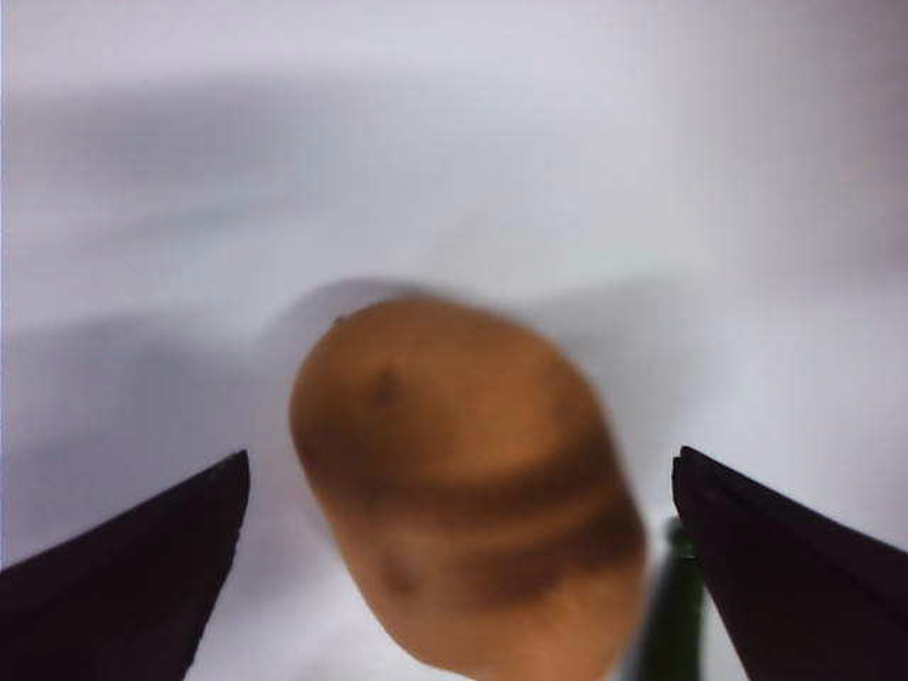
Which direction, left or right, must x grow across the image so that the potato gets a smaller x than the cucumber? right
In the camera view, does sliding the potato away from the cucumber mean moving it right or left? left
